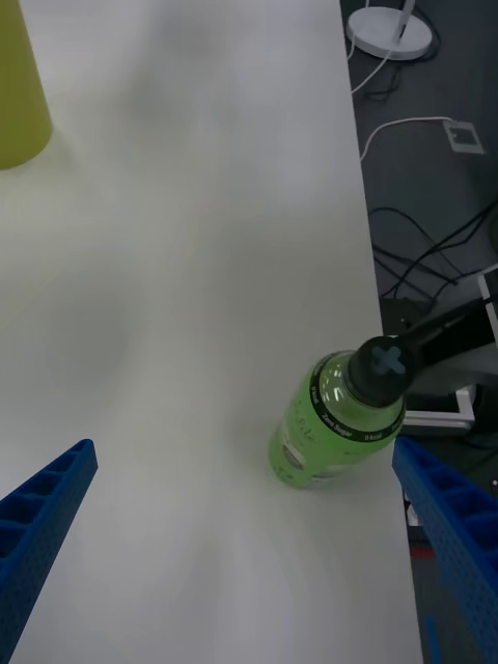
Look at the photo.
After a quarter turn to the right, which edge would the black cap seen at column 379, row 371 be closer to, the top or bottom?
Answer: Bottom.
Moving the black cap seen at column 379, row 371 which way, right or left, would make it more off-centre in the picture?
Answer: Right.
